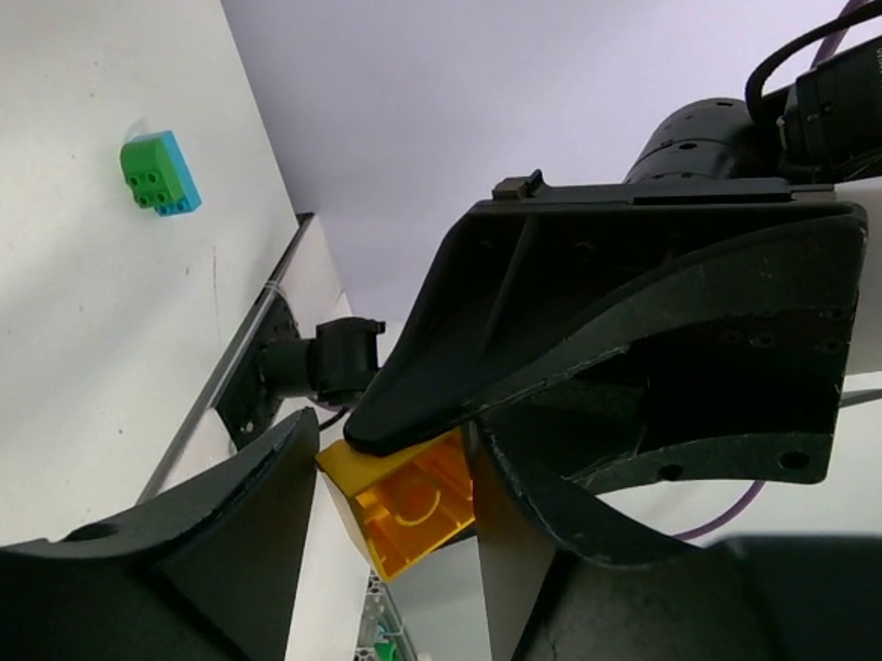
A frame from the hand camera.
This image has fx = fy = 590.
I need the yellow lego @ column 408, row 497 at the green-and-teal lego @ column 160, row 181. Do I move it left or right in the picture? left
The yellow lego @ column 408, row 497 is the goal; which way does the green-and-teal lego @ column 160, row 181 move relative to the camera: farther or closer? closer
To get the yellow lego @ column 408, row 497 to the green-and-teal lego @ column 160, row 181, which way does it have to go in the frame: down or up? up
